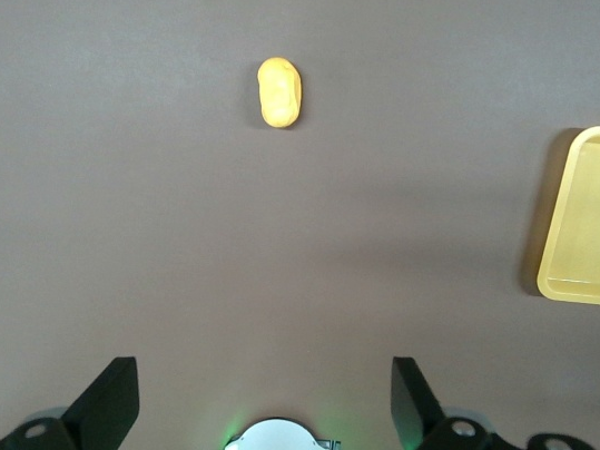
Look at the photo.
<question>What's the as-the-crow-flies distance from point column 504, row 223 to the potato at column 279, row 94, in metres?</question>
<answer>A string stretched from point column 504, row 223 to the potato at column 279, row 94 would measure 0.39 m.</answer>
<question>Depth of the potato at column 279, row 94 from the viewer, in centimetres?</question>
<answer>Measured from the camera, the potato at column 279, row 94 is 57 cm away.</answer>
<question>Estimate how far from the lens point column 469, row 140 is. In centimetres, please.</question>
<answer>In this image, the depth of point column 469, row 140 is roughly 63 cm.</answer>
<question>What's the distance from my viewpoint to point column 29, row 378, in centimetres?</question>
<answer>In this image, the depth of point column 29, row 378 is roughly 74 cm.</answer>
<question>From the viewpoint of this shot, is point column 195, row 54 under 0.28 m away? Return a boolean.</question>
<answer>false</answer>
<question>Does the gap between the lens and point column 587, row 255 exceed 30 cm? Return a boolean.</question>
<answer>true</answer>
